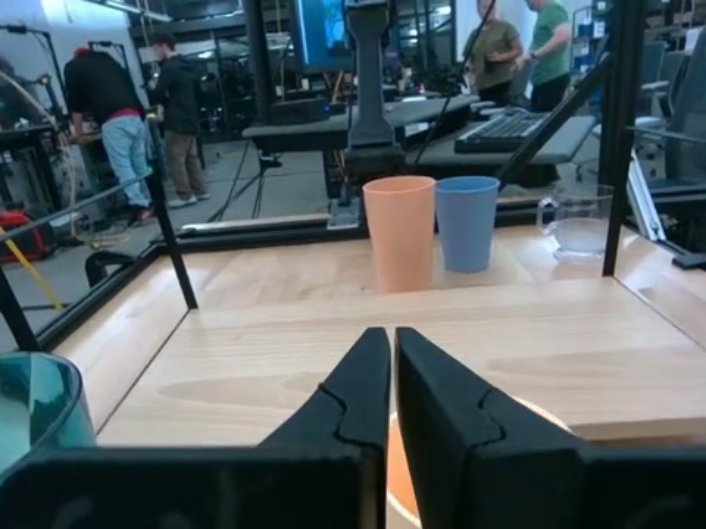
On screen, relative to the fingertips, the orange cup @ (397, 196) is higher.
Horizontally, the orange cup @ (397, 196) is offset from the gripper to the right.
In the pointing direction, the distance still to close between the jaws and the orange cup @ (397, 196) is 38.5 centimetres.
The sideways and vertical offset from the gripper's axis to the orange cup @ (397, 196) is 3.9 centimetres to the right and 4.0 centimetres down.
